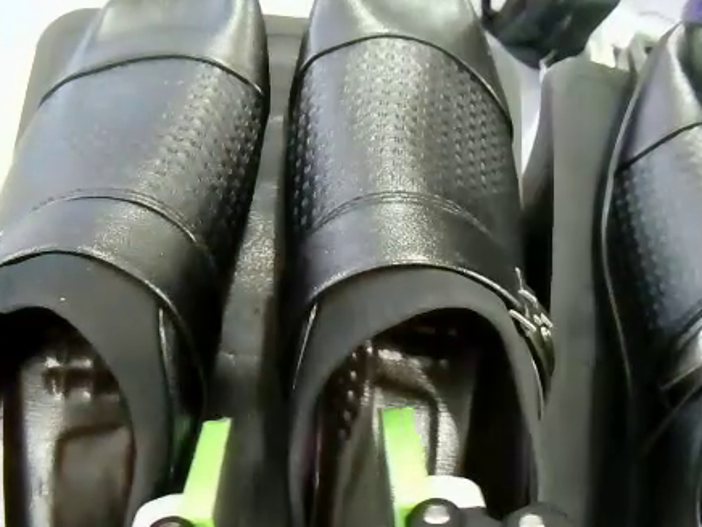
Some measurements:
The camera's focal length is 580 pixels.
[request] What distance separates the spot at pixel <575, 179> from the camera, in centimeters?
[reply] 24.5
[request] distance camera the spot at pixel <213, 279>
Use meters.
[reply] 0.162
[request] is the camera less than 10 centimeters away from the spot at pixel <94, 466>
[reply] Nope.
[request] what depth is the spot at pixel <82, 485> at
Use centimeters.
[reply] 16.7
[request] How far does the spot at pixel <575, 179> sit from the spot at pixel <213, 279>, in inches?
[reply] 6.6
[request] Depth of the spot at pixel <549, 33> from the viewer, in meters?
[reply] 1.495
